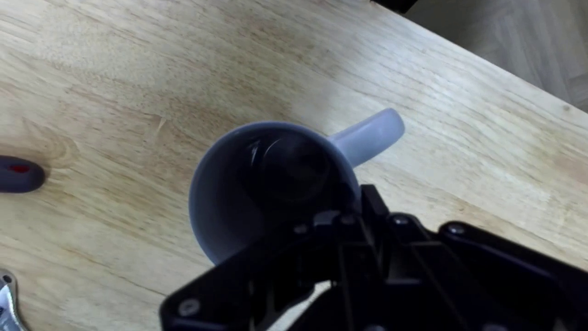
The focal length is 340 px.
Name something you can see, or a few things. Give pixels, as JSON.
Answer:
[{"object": "cup", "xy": [220, 220]}]

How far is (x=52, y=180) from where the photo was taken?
299 millimetres

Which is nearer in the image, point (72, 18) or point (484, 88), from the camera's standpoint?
point (72, 18)

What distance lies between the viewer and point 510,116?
13.54 inches

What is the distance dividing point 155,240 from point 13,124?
158 mm

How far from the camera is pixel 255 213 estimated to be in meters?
0.25

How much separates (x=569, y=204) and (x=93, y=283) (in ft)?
1.56

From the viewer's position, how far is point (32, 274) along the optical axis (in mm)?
299

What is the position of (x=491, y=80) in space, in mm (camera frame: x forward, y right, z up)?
(342, 198, 88)

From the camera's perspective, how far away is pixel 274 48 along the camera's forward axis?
1.046 feet

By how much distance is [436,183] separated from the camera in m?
0.34

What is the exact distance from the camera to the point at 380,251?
132 mm

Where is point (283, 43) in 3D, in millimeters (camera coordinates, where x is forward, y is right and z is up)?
(319, -12, 117)

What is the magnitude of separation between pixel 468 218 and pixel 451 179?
0.04 m

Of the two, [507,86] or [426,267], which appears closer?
[426,267]

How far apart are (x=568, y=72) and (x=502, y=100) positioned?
1221 mm

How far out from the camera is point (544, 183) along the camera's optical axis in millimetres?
349
